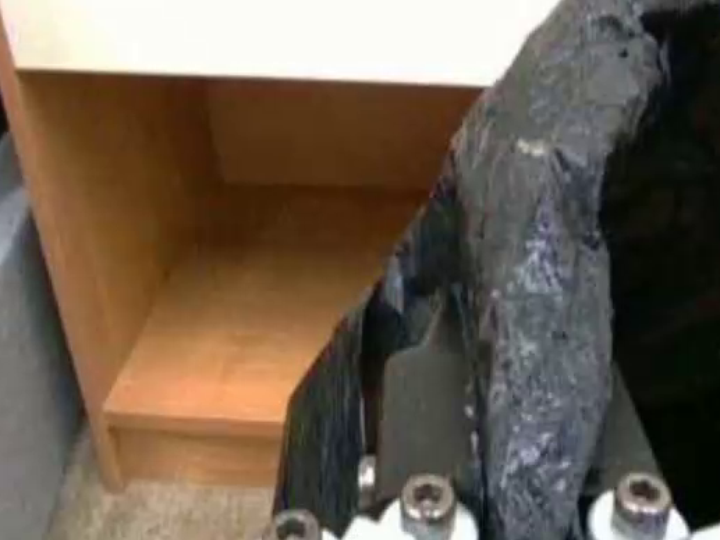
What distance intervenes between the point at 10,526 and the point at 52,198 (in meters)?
0.172

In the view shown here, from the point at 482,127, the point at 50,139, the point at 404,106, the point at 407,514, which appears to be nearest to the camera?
the point at 407,514

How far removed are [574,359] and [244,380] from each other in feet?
1.623

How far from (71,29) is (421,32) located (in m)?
0.195

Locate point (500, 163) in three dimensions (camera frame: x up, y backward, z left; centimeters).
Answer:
(1.4, -11.6, -2.4)

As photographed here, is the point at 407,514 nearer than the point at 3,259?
Yes

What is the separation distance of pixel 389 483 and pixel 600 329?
0.122ft

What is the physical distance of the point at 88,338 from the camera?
1.718 ft

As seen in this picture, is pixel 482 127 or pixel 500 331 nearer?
pixel 500 331

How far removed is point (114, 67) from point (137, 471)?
0.896 ft

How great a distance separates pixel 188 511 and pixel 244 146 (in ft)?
1.074

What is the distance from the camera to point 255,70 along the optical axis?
0.400m

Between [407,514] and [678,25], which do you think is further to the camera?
[678,25]

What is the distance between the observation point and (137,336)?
604mm

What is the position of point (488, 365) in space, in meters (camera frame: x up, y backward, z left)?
(-0.011, -0.101, -0.019)

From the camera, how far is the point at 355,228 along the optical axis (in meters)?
0.717

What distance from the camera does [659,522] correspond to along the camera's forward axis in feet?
0.283

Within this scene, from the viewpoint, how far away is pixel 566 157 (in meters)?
0.110

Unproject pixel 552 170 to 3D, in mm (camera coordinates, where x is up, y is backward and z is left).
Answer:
(12, -109, -31)

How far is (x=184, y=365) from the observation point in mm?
586

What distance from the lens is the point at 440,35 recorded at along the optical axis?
1.237ft

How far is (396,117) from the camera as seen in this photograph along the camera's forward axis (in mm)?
742

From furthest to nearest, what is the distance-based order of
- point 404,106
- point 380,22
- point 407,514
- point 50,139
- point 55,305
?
point 404,106 > point 55,305 > point 50,139 > point 380,22 > point 407,514
